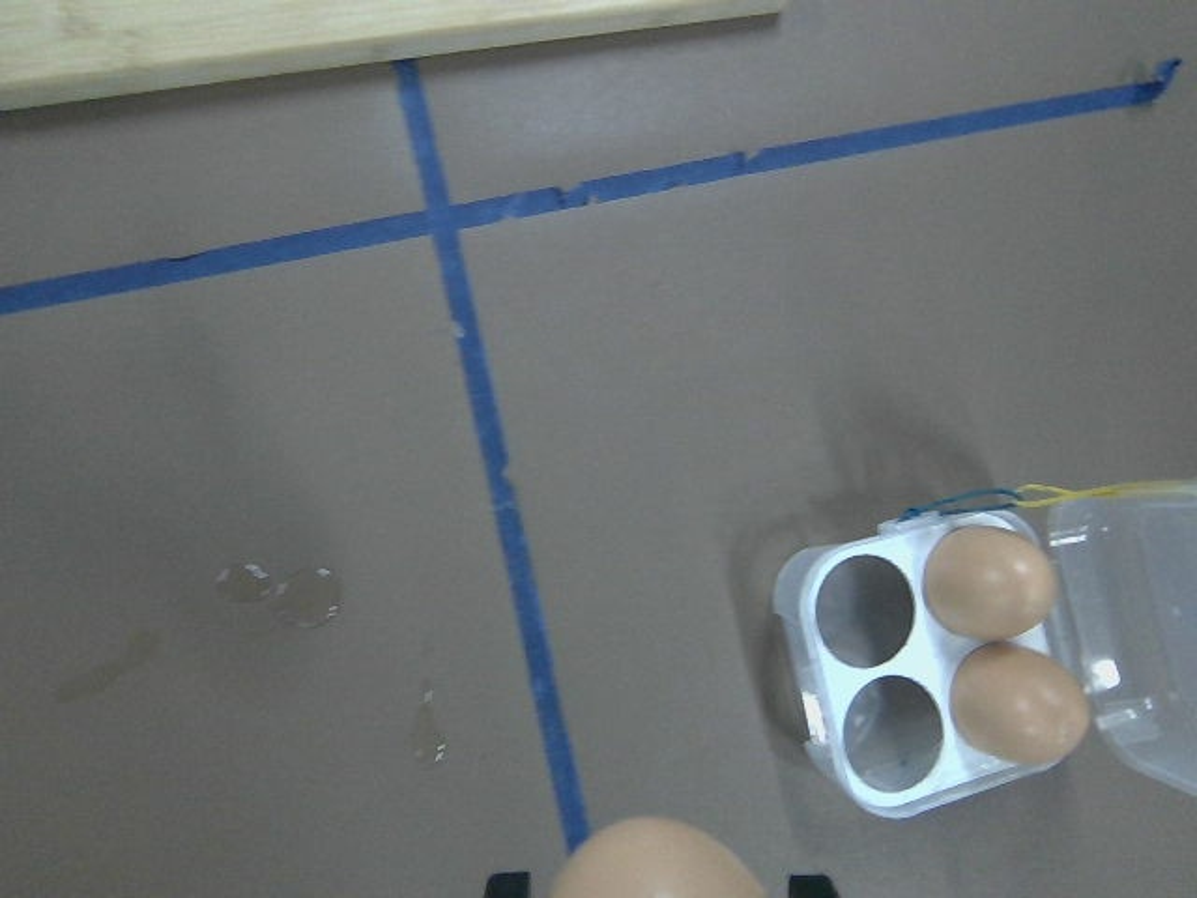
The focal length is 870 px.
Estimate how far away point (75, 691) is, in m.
0.306
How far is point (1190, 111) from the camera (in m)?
0.419
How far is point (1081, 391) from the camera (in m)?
0.394
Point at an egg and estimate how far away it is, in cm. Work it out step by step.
Location: (1020, 709)
Endpoints: (1003, 756), (1037, 653)
Span in pixels = √((1037 − 1003)² + (756 − 653)²) = 108 px
Actual span ≈ 4.1 cm
Distance = focal length × actual span / span in pixels = 870 × 4.1 / 108 = 33.0 cm
